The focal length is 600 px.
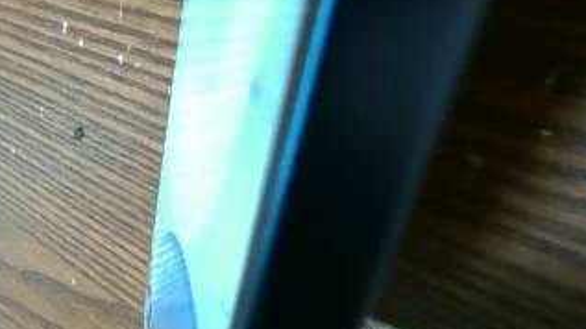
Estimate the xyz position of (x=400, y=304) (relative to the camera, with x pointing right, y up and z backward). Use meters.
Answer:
(0.017, -0.022, -0.100)

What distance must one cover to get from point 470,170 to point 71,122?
0.096 m

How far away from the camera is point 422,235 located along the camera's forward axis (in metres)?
0.094

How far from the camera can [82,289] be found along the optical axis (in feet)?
0.532

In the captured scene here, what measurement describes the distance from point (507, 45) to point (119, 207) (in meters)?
0.094

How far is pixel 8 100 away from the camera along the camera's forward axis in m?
0.157

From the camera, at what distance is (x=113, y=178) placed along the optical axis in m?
0.138

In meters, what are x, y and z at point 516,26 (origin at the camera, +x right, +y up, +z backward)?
(0.026, 0.017, -0.078)

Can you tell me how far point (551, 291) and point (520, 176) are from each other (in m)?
0.016

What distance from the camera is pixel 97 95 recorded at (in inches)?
5.20

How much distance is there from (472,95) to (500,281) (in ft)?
0.087

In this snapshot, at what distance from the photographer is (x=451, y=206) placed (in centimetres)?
9.0

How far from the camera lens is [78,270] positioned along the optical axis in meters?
0.161

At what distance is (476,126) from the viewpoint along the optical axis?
3.32 inches

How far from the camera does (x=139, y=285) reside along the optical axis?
145 millimetres

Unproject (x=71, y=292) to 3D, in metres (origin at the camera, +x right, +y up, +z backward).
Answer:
(-0.065, -0.038, -0.168)
